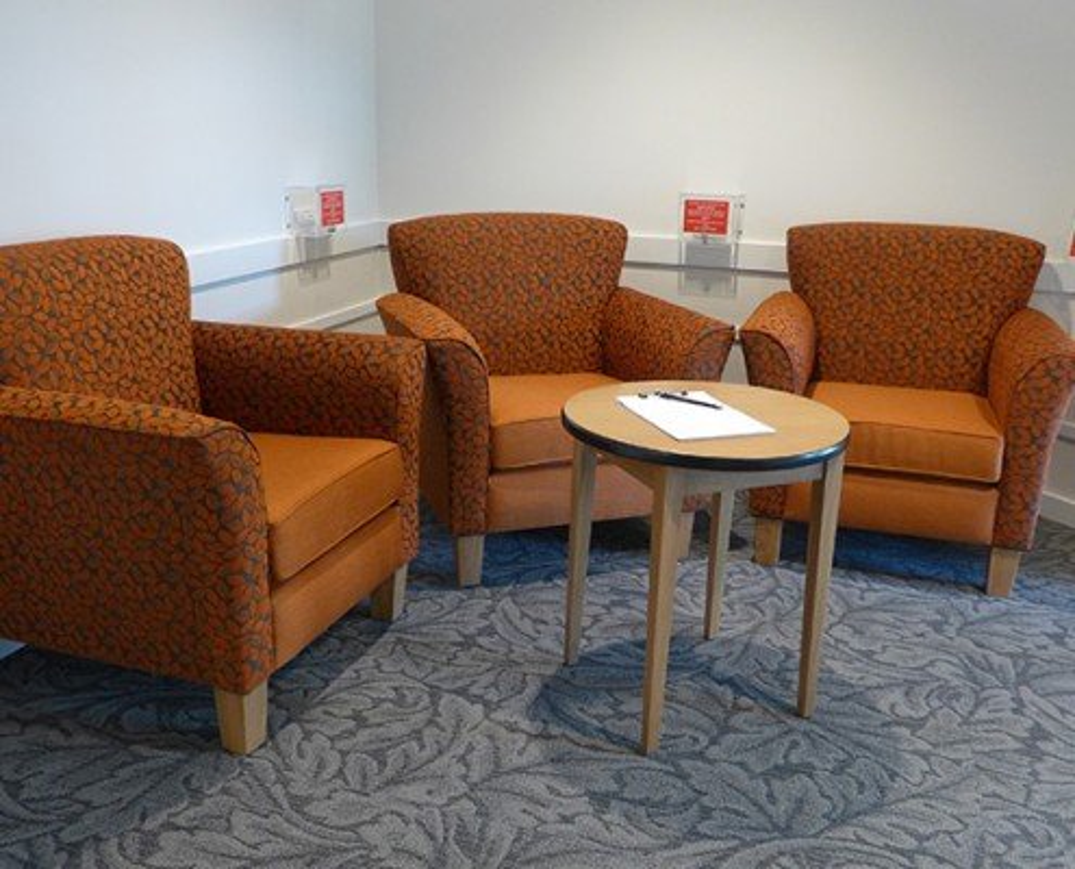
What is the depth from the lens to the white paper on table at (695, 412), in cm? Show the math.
Opposite edges: (616, 398), (774, 432)
True size across the line of sight ≈ 31.1 cm
Size in pixels = sqrt((774 - 616)^2 + (432 - 398)^2) = 162 px
Focal length ≈ 1020 px
Distance from the camera = focal length * true size / size in pixels = 1020 * 31.1 / 162 = 195.8 cm
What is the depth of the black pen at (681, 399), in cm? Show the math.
Opposite edges: (654, 392), (722, 406)
True size across the line of sight ≈ 14.3 cm
Size in pixels = sqrt((722 - 654)^2 + (406 - 392)^2) = 69 px
Distance from the camera = focal length * true size / size in pixels = 1020 * 14.3 / 69 = 211.4 cm
